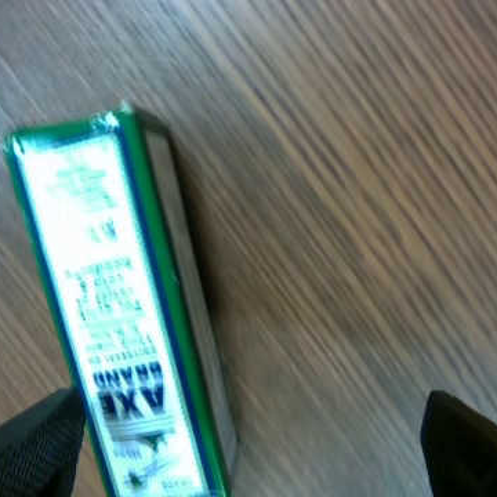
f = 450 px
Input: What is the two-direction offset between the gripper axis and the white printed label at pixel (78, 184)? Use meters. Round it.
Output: left 0.04 / up 0.04
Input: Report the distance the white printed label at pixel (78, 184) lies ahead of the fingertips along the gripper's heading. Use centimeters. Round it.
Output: 2
